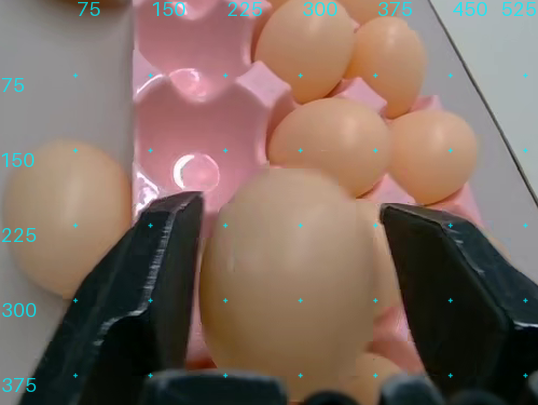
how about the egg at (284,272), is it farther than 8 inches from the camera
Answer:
no
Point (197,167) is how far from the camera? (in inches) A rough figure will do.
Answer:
6 inches
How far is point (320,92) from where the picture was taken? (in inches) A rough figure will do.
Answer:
7 inches
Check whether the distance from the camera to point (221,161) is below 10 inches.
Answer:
yes
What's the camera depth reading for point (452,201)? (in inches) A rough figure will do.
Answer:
7 inches
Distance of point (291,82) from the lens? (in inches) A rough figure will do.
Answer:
7 inches
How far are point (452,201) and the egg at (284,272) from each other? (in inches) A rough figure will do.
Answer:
5 inches
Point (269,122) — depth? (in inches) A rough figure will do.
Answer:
6 inches
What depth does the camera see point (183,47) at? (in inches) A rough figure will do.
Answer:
7 inches
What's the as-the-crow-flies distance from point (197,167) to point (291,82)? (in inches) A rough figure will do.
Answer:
2 inches
